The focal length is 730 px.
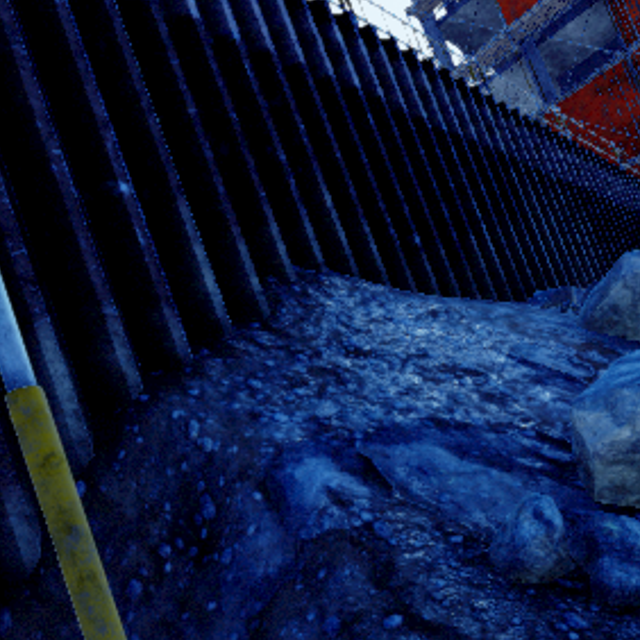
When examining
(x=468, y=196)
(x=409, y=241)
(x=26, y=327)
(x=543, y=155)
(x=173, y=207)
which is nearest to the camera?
(x=26, y=327)

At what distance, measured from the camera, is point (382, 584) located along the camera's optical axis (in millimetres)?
3170

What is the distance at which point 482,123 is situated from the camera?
40.2 ft

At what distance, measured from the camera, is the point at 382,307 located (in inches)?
261

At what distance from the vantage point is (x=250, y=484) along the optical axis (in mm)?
4106

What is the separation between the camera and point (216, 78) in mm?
7363

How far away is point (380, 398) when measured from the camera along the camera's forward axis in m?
4.99

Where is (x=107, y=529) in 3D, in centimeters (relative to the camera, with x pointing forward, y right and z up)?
(412, -118, -120)

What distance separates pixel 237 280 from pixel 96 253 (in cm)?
130

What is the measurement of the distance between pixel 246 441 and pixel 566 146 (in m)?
13.4

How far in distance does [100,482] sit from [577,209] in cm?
1244

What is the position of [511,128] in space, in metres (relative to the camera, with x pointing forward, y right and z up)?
(13.42, 3.48, 3.31)

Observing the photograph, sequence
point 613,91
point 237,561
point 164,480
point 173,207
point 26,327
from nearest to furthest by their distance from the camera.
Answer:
point 237,561, point 164,480, point 26,327, point 173,207, point 613,91

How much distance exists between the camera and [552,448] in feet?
14.3

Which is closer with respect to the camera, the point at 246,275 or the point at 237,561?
the point at 237,561

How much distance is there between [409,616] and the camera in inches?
115

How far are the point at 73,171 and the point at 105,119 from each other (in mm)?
538

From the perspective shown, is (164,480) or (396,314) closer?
(164,480)

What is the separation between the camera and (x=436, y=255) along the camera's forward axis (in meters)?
9.18

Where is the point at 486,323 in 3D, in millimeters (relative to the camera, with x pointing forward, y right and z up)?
(6709, 1569, -58)

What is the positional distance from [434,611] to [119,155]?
4355 mm

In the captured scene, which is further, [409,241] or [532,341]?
[409,241]

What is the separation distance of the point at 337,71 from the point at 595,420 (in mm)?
7128
